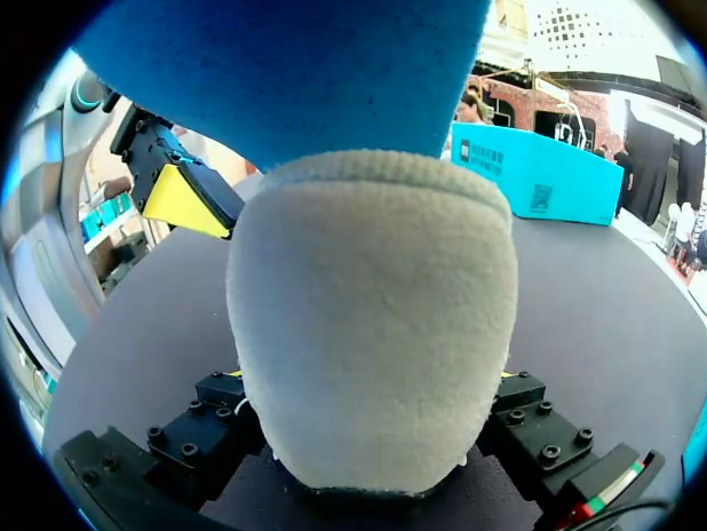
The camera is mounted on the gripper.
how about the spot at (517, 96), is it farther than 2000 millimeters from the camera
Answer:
yes
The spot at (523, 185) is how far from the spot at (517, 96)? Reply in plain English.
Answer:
That's roughly 6899 millimeters.
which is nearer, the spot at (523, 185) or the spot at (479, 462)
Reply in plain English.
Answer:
The nearer one is the spot at (479, 462).
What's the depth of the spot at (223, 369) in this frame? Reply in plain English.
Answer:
Looks like 139 millimeters.
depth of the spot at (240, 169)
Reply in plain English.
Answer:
Maybe 3925 millimeters.
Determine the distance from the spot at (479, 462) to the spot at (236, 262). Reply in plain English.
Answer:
It's about 134 millimeters.
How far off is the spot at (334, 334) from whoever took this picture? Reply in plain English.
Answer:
I'd estimate 43 millimeters.
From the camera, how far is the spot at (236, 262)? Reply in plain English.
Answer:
About 50 millimeters.
